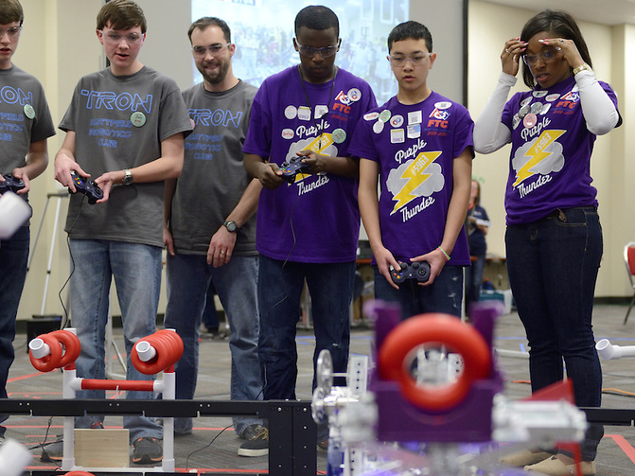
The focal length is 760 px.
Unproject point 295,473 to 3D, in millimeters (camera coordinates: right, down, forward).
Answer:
(-51, 549, 1770)

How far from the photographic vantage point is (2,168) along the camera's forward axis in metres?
2.36

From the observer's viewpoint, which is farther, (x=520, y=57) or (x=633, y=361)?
(x=633, y=361)

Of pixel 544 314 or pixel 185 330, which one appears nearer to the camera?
pixel 544 314

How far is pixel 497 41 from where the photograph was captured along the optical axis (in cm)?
988

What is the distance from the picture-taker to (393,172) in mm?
2230

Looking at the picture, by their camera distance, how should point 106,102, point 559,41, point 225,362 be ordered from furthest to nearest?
1. point 225,362
2. point 106,102
3. point 559,41

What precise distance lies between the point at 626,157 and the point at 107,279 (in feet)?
31.8

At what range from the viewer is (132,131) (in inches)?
96.8

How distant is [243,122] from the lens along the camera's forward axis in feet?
8.86

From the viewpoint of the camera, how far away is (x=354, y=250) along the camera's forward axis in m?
2.32

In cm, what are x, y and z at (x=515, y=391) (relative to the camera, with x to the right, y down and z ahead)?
(94, 73, 363)

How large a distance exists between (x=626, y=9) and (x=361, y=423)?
1044 centimetres

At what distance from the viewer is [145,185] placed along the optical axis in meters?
2.45

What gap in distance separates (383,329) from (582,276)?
4.62 feet

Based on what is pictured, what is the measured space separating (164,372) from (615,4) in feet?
30.2

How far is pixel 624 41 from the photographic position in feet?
34.6

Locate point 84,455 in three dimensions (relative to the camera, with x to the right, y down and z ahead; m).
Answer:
(-0.59, 0.55, 1.90)

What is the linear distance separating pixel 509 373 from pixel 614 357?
2461 mm

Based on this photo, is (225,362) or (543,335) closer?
(543,335)

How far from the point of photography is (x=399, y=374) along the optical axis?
2.25 ft

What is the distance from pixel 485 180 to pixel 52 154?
5524 mm

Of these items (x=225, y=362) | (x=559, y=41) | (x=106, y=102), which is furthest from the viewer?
(x=225, y=362)
